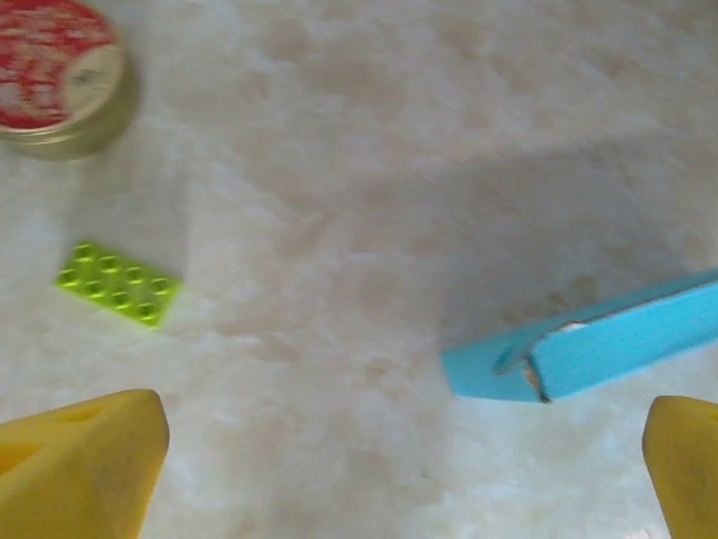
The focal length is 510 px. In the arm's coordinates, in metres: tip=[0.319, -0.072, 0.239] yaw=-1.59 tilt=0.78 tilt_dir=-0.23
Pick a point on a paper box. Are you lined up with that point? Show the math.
Paper box: at (640, 328)
Where the gripper would land, going straight down: (326, 399)
Error right in the picture ≈ 0.115 m
Error up in the picture ≈ 0.030 m
Picture right, in the arm's axes = (cos(yaw), sin(yaw)) = (cos(-1.59), sin(-1.59)) = (-0.019, -1.000)
Picture up, in the arm's axes = (-sin(yaw), cos(yaw)) = (1.000, -0.019)
Move = error right · picture right + error up · picture up = 0.115 · (-0.019, -1.000) + 0.030 · (1.000, -0.019) = (0.028, -0.116) m
New position = tip + move = (0.319, -0.072) + (0.028, -0.116) = (0.347, -0.188) m
Distance to move = √(0.028² + (-0.116)²) = 0.119 m
Lined up (within 0.02 m)? 0.119 ≥ 0.02, so no
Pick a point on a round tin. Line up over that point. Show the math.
Round tin: at (58, 74)
Where the gripper would land, going straight down: (326, 399)
Error right in the picture ≈ -0.167 m
Error up in the picture ≈ 0.178 m
Picture right, in the arm's axes = (cos(yaw), sin(yaw)) = (cos(-1.59), sin(-1.59)) = (-0.019, -1.000)
Picture up, in the arm's axes = (-sin(yaw), cos(yaw)) = (1.000, -0.019)
Move = error right · picture right + error up · picture up = -0.167 · (-0.019, -1.000) + 0.178 · (1.000, -0.019) = (0.181, 0.164) m
New position = tip + move = (0.319, -0.072) + (0.181, 0.164) = (0.500, 0.092) m
Distance to move = √(0.181² + 0.164²) = 0.244 m
Lined up before moving (within 0.02 m)? 0.244 ≥ 0.02, so no
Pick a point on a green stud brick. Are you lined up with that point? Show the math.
Green stud brick: at (115, 284)
Where the gripper would land, going straight down: (326, 399)
Error right in the picture ≈ -0.125 m
Error up in the picture ≈ 0.063 m
Picture right, in the arm's axes = (cos(yaw), sin(yaw)) = (cos(-1.59), sin(-1.59)) = (-0.019, -1.000)
Picture up, in the arm's axes = (-sin(yaw), cos(yaw)) = (1.000, -0.019)
Move = error right · picture right + error up · picture up = -0.125 · (-0.019, -1.000) + 0.063 · (1.000, -0.019) = (0.065, 0.124) m
New position = tip + move = (0.319, -0.072) + (0.065, 0.124) = (0.384, 0.052) m
Distance to move = √(0.065² + 0.124²) = 0.140 m
Lined up (within 0.02 m)? 0.140 ≥ 0.02, so no
